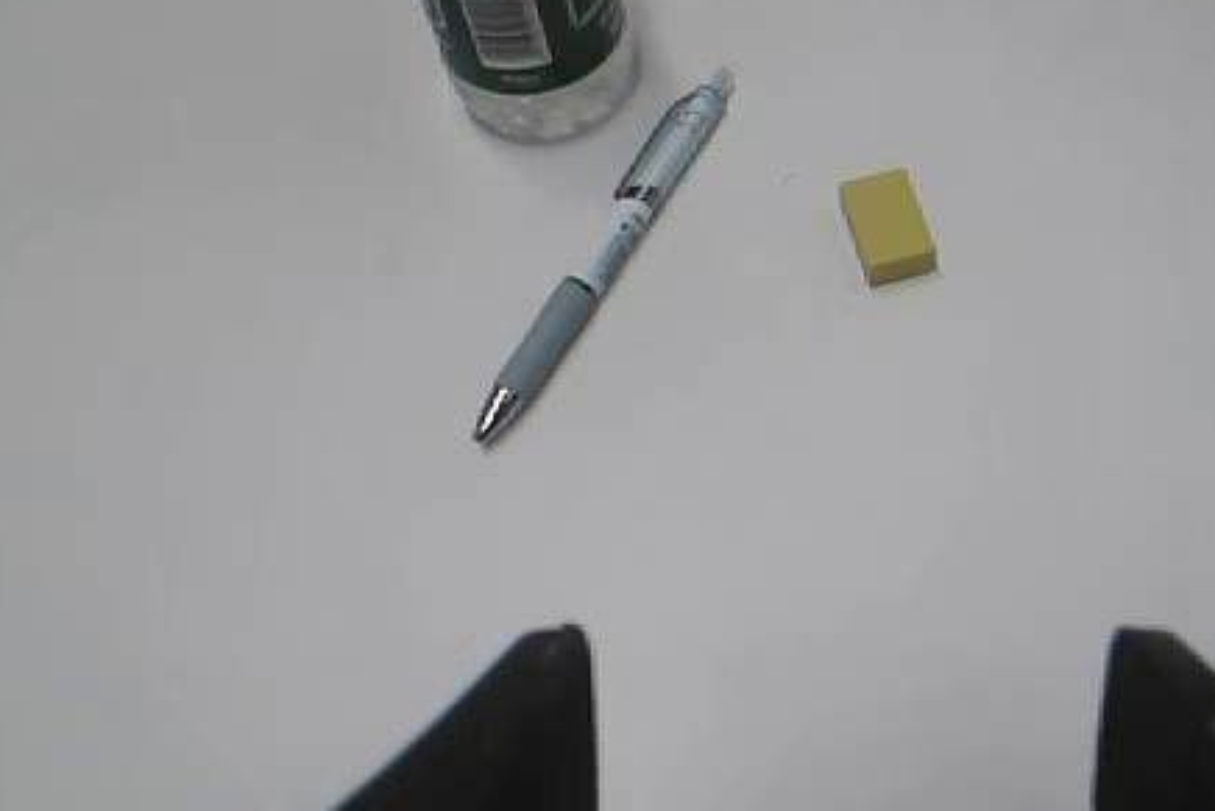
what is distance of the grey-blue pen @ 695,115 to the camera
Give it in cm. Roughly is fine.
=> 43
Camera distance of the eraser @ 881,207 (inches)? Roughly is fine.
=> 16
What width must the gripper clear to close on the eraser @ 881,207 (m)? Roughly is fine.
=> 0.02
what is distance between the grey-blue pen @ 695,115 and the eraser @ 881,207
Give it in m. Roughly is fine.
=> 0.07
